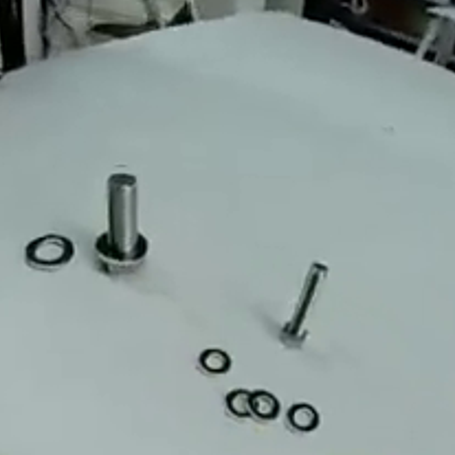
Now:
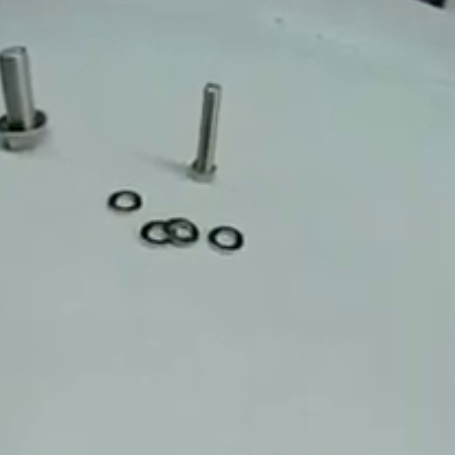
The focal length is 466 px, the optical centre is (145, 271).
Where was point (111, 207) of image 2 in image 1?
[199, 366]
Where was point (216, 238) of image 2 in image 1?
[294, 416]
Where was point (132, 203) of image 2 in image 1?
[221, 364]
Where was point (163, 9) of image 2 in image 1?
[271, 106]
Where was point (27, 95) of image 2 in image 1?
[131, 227]
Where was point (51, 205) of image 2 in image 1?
[142, 352]
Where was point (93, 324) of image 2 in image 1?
out of view
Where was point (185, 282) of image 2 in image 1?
out of view
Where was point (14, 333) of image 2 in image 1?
out of view
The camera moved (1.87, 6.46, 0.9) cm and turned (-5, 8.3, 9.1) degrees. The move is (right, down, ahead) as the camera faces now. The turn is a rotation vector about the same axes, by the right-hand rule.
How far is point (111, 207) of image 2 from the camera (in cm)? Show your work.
Same point in image 1: (199, 366)
Lens distortion: small
Without the rotation = (199, 366) rotated by (5, -8.3, -9.1) degrees = (142, 320)
Parallax in y = 320 − 207 = 113 px
Pixels from centre = 320 − 271 = 49 px
Depth = (focal length × move down − pixels from centre × move ahead) / parallax = (466 × 6.46 − 49 × 0.9) / 113 = (3010.36 − 44.1) / 113 = 2966.26 / 113 = 26.3 cm
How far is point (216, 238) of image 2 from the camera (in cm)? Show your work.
Same point in image 1: (294, 416)
Lens distortion: too large to triangulate
Depth ≈ 24.5 cm
